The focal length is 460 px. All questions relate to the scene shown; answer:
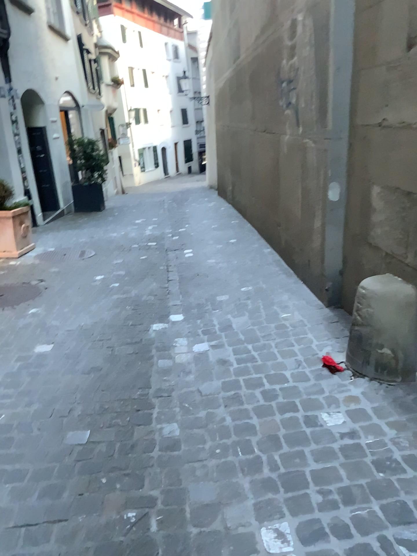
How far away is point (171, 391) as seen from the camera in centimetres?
235

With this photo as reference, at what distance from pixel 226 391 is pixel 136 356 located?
26.6 inches

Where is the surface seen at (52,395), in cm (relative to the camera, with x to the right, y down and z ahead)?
(-78, 62, 233)

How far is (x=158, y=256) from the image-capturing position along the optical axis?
4945mm

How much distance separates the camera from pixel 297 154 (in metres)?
3.86

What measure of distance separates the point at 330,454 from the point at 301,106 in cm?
263

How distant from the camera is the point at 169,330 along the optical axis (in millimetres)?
3088

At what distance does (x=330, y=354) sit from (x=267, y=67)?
11.5 ft

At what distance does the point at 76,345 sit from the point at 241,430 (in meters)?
1.36

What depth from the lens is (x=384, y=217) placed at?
253 centimetres

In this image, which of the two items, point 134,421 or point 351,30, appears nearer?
point 134,421

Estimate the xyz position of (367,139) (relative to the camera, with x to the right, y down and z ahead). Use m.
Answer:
(0.92, -0.76, 2.66)

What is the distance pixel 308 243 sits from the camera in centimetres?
355

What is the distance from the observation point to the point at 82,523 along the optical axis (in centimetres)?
154

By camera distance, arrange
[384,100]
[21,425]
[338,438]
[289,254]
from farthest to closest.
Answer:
1. [289,254]
2. [384,100]
3. [21,425]
4. [338,438]

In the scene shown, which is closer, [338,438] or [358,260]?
[338,438]

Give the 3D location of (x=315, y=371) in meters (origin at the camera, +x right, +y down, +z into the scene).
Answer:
(0.56, 0.52, 2.40)

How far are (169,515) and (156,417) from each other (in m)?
0.59

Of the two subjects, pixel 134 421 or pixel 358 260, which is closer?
pixel 134 421

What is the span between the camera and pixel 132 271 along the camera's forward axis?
449 centimetres

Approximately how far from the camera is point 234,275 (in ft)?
13.4

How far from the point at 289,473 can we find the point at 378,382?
2.58ft

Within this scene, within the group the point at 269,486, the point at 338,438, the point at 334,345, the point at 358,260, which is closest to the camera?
the point at 269,486
